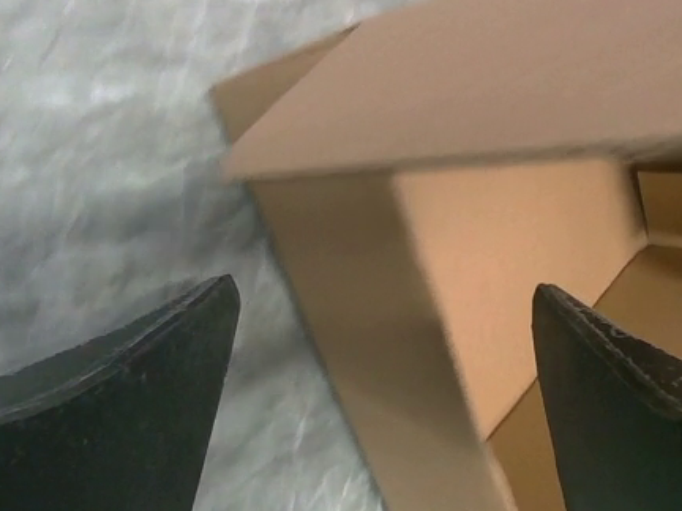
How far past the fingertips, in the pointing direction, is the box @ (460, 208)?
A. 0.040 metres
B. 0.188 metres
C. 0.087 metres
C
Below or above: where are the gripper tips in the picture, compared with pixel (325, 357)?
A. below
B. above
B
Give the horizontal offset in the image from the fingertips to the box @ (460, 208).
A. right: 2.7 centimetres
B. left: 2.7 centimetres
A
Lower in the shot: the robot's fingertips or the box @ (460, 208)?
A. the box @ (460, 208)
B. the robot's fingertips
B
